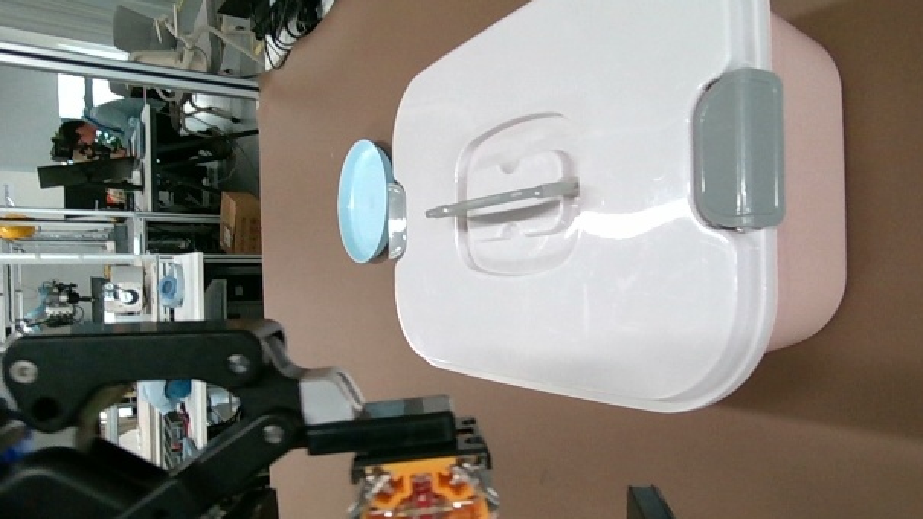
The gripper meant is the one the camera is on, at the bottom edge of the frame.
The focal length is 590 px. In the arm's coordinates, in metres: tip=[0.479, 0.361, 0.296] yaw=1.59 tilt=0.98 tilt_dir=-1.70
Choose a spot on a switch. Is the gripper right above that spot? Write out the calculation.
Switch: at (424, 504)
Spot straight below the gripper: (903, 382)
Offset right in the picture ≈ -0.023 m
Offset up in the picture ≈ -0.010 m
Picture right, in the arm's axes = (cos(yaw), sin(yaw)) = (cos(1.59), sin(1.59)) = (-0.019, 1.000)
Picture up, in the arm's axes = (-sin(yaw), cos(yaw)) = (-1.000, -0.019)
Move = offset right * picture right + offset up * picture up = -0.023 * (-0.019, 1.000) + (-0.010) * (-1.000, -0.019) = (0.010, -0.023) m
New position = tip + move = (0.479, 0.361) + (0.010, -0.023) = (0.489, 0.338) m
Distance to move = sqrt(0.010^2 + (-0.023)^2) = 0.025 m
Lined up (within 0.02 m)? 0.025 >= 0.02, so no
